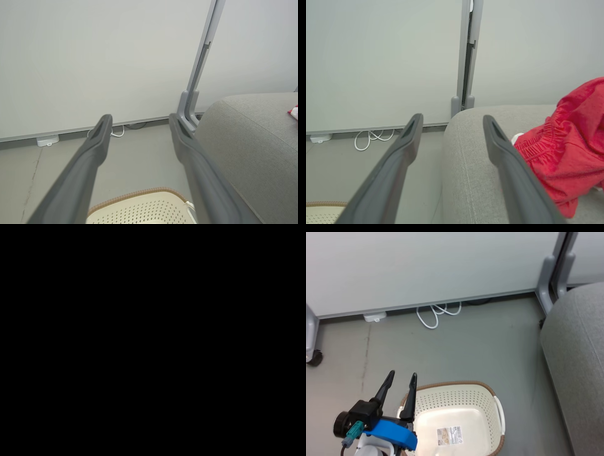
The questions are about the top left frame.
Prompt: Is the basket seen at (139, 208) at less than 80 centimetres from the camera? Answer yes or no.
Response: yes

